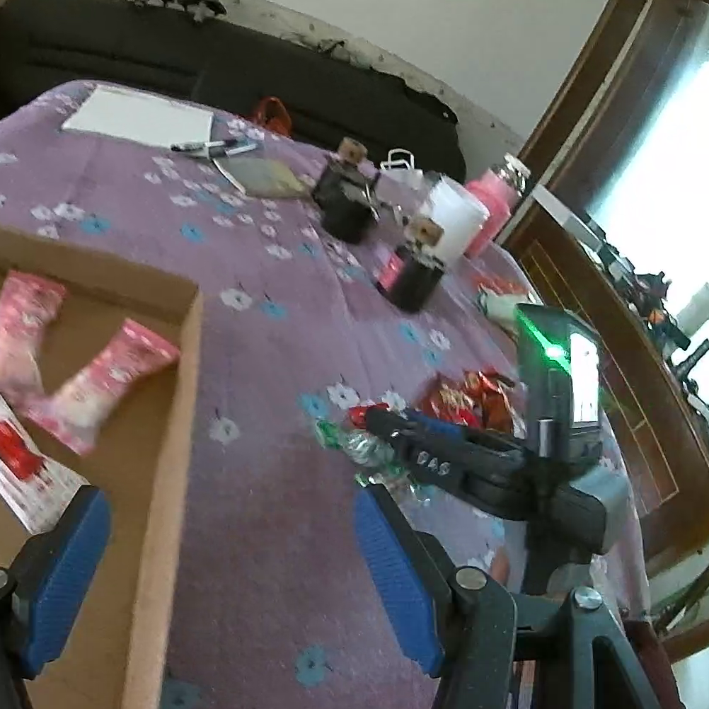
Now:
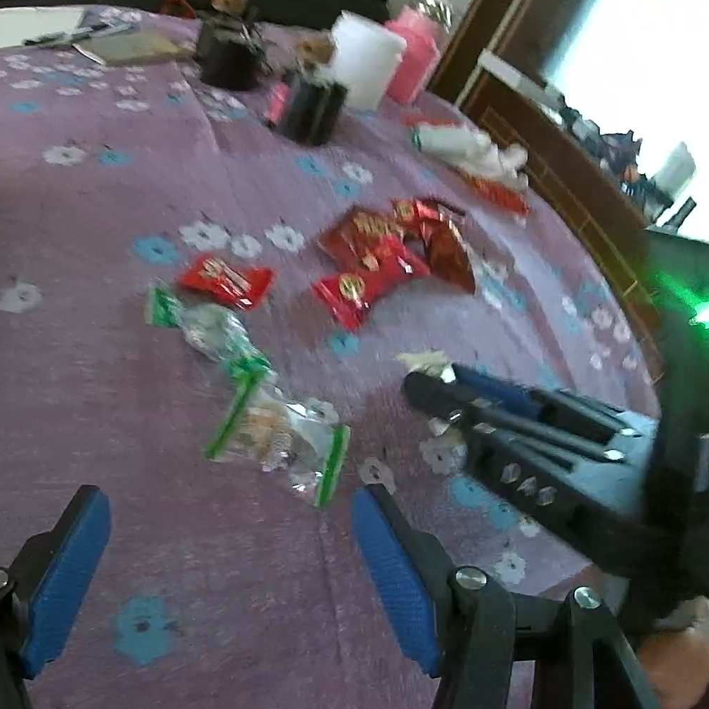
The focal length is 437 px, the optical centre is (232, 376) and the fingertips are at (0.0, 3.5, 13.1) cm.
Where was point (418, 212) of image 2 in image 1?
[482, 383]
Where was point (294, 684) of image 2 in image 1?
[388, 703]
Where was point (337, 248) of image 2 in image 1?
[428, 412]
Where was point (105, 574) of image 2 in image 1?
[290, 631]
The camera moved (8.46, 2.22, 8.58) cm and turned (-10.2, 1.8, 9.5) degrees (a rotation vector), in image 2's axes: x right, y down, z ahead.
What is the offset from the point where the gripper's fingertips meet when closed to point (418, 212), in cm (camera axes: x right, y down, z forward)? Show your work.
In image 1: (482, 383)
Lens distortion: too large to triangulate
Estimated depth ≈ 28.2 cm
Right of the camera ≈ 13.6 cm
Down from the camera ≈ -12.0 cm
Offset = (right, down, depth) − fingertips = (13.6, -12.0, 28.2) − (0.0, 3.5, 13.1) = (13.6, -15.5, 15.1) cm
If I closed now, would that point be between the fingertips? no
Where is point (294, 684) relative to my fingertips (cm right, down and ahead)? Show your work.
In image 1: (388, 703)
Lens distortion: too large to triangulate
Estimated depth ≈ 12.5 cm
Right of the camera ≈ 2.2 cm
Down from the camera ≈ 10.8 cm
Offset = (right, down, depth) − fingertips = (2.2, 10.8, 12.5) − (0.0, 3.5, 13.1) = (2.2, 7.3, -0.6) cm
If I closed now, would that point be between the fingertips? no
